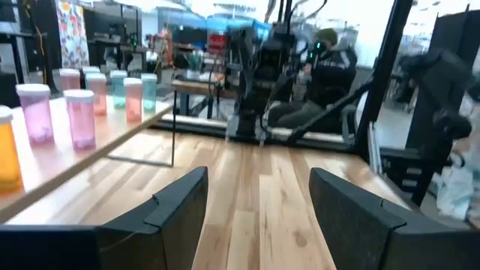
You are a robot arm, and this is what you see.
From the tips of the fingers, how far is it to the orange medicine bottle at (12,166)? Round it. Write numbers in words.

nineteen centimetres

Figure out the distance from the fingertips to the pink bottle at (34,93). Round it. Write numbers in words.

twenty-six centimetres

